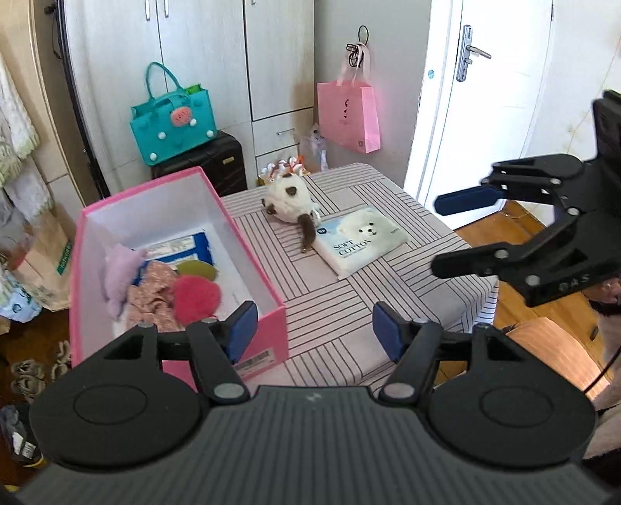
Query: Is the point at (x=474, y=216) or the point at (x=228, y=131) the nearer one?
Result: point at (x=228, y=131)
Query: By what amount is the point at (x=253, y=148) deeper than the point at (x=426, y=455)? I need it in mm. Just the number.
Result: 1229
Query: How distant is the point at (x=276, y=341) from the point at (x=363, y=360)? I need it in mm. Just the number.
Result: 107
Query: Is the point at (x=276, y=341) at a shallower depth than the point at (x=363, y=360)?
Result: yep
